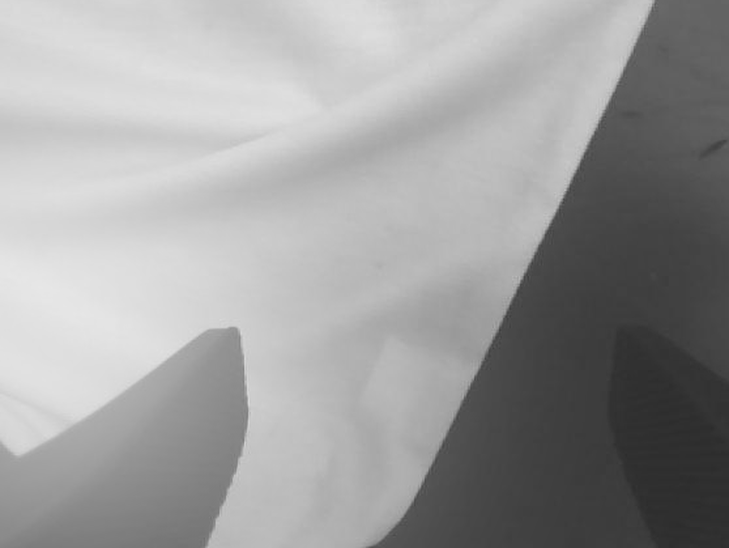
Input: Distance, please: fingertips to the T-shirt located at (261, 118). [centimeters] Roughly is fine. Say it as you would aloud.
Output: Eight centimetres
